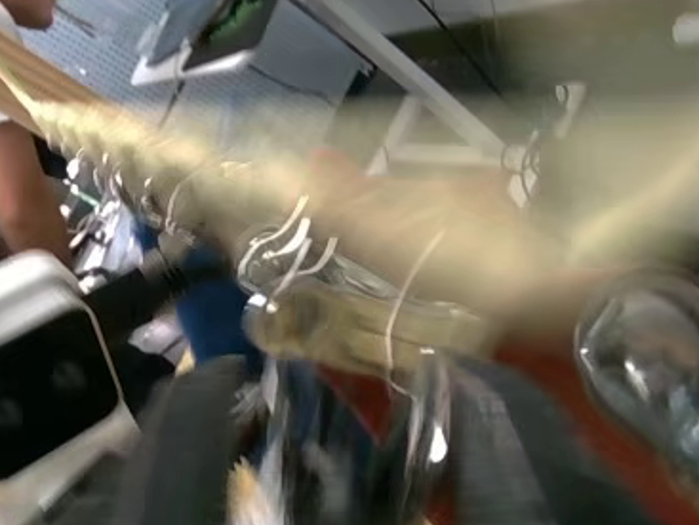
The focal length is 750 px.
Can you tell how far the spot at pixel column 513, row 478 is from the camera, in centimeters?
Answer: about 7.6 centimeters
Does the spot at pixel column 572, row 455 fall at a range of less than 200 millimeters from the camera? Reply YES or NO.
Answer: YES
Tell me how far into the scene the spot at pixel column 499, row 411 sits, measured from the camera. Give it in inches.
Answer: about 3.3 inches
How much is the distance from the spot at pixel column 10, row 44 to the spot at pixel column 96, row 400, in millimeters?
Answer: about 378 millimeters
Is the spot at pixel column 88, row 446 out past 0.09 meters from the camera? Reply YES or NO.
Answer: YES
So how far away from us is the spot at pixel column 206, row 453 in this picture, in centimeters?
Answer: about 7.5 centimeters
